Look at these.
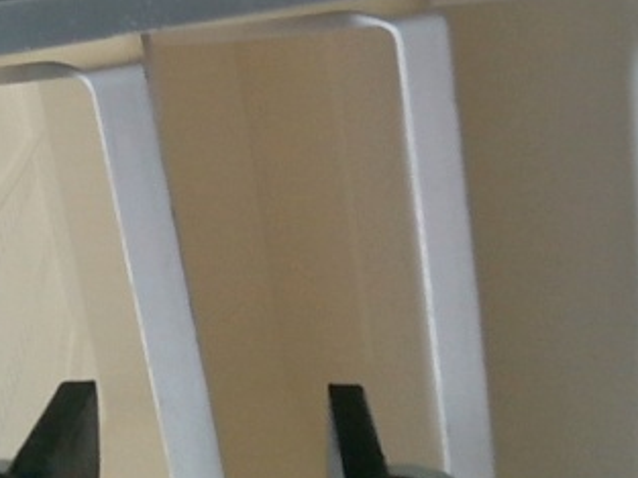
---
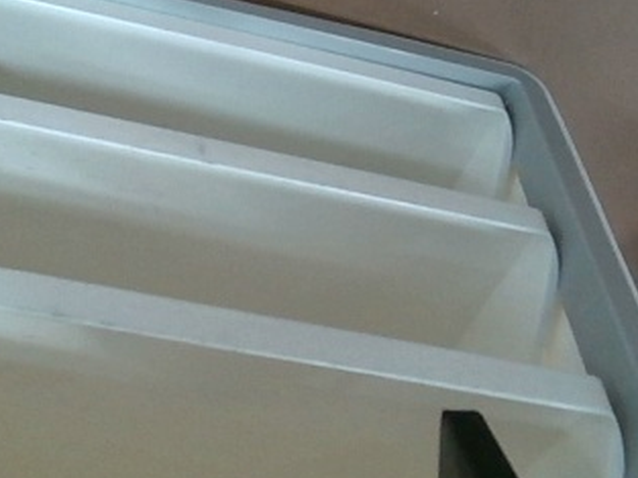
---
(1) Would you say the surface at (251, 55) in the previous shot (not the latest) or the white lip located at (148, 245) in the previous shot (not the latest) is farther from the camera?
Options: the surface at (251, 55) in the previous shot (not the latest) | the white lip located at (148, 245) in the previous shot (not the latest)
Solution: the surface at (251, 55) in the previous shot (not the latest)
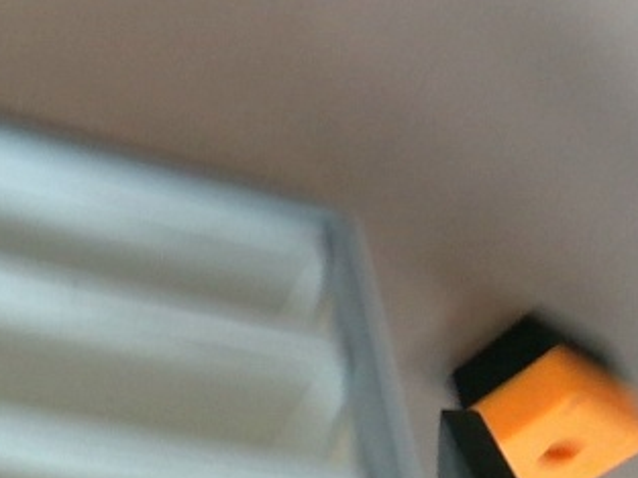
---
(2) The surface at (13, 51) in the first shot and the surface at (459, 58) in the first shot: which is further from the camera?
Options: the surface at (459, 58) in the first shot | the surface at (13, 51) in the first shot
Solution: the surface at (459, 58) in the first shot
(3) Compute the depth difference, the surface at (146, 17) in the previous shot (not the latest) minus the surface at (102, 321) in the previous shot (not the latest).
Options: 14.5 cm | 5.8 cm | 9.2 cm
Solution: 9.2 cm
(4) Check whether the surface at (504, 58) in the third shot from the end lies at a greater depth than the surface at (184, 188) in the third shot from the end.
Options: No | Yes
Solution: No
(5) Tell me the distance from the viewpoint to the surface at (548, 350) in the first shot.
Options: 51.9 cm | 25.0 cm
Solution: 25.0 cm
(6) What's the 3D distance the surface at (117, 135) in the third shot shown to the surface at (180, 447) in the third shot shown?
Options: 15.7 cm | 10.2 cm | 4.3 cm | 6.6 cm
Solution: 15.7 cm
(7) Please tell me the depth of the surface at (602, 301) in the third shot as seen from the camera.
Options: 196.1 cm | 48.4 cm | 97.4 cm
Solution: 48.4 cm
